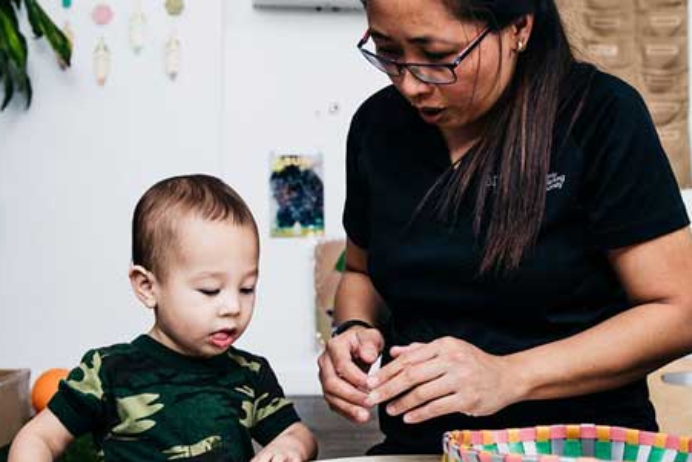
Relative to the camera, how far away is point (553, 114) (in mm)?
1193

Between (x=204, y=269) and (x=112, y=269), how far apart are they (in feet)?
9.23

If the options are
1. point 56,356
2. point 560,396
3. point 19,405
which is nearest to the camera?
point 560,396

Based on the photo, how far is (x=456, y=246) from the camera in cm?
120

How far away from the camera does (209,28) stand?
4.01 meters

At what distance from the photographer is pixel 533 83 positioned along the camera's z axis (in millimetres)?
1223

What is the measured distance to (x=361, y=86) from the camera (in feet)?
13.2

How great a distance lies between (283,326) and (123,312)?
1.87 feet

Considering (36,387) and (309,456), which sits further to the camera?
(36,387)

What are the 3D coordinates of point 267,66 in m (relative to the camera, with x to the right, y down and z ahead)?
(-0.29, -0.61, 4.04)

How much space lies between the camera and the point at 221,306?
1.24 metres

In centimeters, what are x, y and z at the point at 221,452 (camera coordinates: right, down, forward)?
(-14, 25, 124)

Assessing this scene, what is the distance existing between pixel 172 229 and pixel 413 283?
0.92 ft

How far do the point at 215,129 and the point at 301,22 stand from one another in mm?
507

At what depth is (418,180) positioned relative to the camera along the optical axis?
1263 millimetres

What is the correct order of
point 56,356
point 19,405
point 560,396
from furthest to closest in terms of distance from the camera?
point 56,356
point 19,405
point 560,396

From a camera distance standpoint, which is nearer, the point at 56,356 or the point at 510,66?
the point at 510,66

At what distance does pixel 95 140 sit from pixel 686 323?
314 centimetres

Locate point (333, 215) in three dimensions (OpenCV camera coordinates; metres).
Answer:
(-0.04, -0.06, 4.04)

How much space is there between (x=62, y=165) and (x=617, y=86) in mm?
3063

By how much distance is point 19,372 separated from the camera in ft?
10.4

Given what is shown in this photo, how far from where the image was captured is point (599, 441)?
0.88 meters
